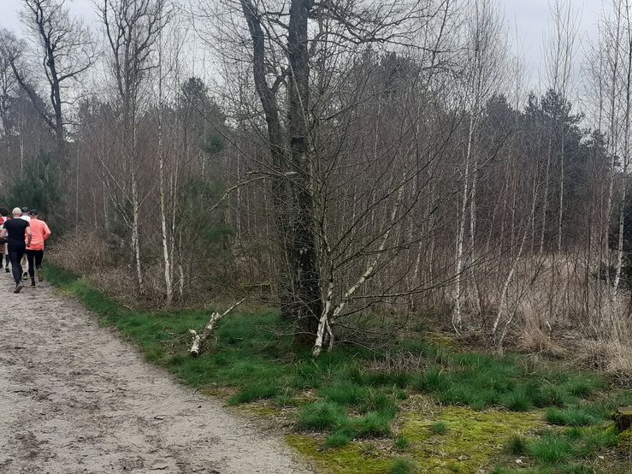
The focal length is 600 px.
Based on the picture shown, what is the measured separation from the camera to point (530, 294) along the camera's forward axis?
1037 cm

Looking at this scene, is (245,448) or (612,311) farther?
(612,311)

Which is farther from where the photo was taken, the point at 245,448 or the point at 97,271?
the point at 97,271

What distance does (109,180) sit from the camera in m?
15.5

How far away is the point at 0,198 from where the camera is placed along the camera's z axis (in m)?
29.3

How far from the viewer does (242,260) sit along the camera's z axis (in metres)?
13.7

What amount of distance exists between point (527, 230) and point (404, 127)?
2.92 metres

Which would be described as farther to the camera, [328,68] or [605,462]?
[328,68]

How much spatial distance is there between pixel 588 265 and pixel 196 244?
774cm

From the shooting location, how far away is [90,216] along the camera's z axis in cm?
1986

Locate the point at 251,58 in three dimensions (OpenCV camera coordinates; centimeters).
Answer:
(-91, -248, 837)

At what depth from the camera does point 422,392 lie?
6.67 m

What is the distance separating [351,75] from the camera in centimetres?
752

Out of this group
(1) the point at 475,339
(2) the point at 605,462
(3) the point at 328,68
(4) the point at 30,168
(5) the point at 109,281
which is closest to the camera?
(2) the point at 605,462

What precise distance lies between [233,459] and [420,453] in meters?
1.51

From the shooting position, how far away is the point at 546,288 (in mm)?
11335

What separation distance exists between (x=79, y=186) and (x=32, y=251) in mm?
5559

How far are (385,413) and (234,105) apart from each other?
469 centimetres

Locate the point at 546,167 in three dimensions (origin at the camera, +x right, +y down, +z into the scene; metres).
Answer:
(4.20, -1.27, 11.21)

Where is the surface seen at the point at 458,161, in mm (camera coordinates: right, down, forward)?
(2493, -1327, 10711)

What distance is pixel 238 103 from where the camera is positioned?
321 inches

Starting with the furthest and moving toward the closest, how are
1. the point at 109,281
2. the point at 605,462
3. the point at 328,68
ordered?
the point at 109,281, the point at 328,68, the point at 605,462

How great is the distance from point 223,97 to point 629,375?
6.36 meters
